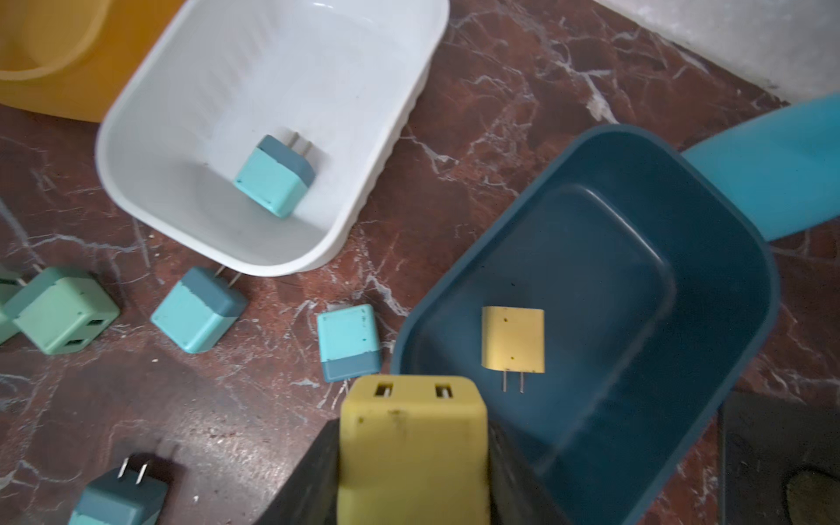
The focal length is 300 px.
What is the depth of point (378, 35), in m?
0.273
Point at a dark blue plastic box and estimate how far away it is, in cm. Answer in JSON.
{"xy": [591, 254], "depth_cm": 25.1}
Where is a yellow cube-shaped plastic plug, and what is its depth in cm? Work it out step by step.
Location: (409, 477)
Edge pixels: (340, 450), (487, 450)
Span in the image = 487 - 340 = 147 px
True span ≈ 3.8 cm
Depth = focal length * true span / span in the image = 300 * 3.8 / 147 = 7.8 cm
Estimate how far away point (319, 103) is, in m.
0.262
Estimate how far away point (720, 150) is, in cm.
20.7
